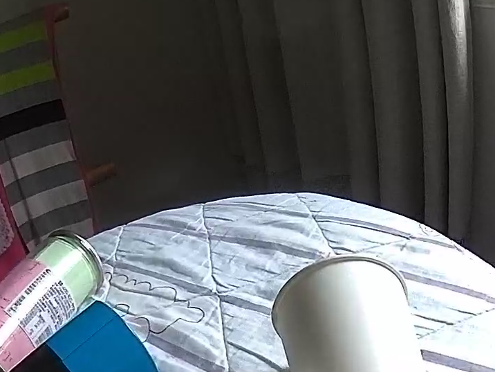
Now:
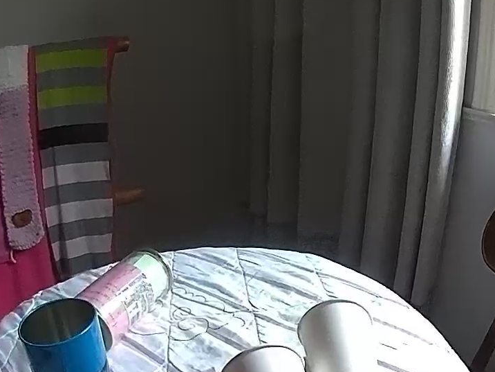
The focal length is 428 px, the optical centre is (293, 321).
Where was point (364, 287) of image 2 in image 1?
[385, 226]
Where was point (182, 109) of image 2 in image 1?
[150, 68]
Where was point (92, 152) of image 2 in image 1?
[49, 134]
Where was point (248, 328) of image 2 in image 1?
[208, 323]
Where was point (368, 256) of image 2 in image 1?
[388, 187]
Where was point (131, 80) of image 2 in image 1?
[87, 49]
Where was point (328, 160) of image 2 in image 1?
[321, 86]
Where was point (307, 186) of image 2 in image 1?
[303, 120]
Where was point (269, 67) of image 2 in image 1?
out of view
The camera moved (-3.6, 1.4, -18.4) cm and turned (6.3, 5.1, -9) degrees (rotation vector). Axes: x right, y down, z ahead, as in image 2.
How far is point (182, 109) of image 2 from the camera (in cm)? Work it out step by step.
Match in image 1: (150, 68)
Lens distortion: too large to triangulate
Estimated depth ~ 135.4 cm
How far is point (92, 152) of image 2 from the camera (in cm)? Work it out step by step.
Match in image 1: (49, 134)
Lens distortion: too large to triangulate
Estimated depth ~ 100.9 cm
